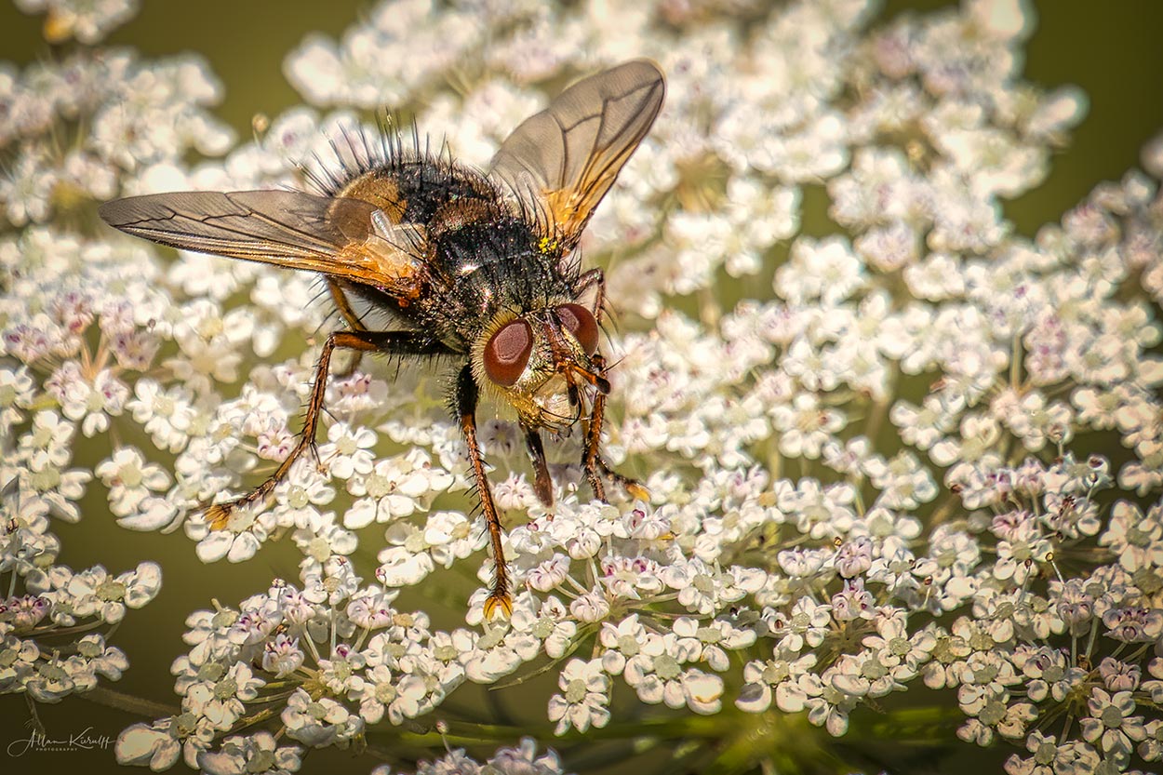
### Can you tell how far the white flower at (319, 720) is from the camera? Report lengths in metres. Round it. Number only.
0.05

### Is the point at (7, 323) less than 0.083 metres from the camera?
yes

